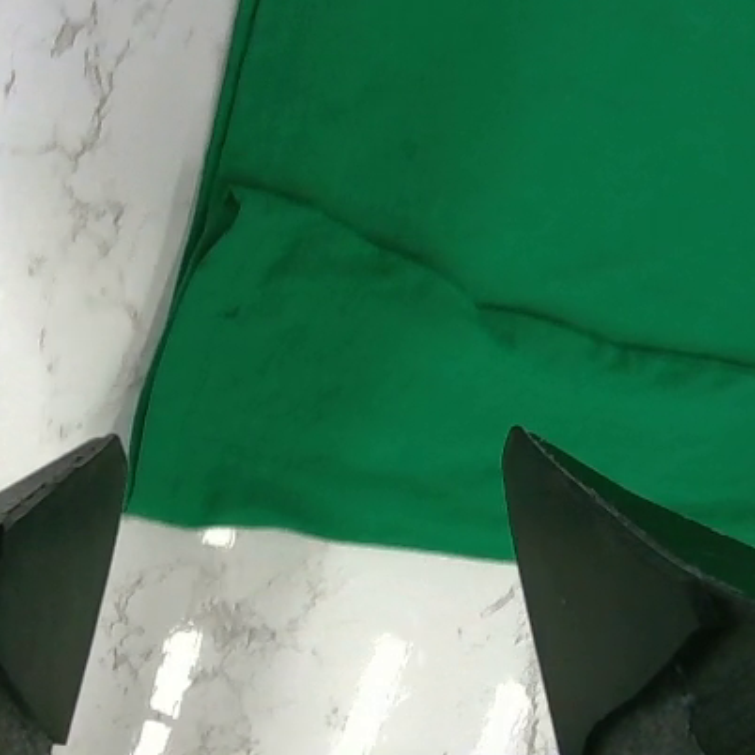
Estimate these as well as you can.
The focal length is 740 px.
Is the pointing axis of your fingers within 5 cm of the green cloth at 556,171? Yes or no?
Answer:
no
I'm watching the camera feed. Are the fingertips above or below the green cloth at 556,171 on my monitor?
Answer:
below
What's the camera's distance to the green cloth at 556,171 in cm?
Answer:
27.5 cm
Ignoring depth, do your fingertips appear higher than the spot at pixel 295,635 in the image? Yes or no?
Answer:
yes
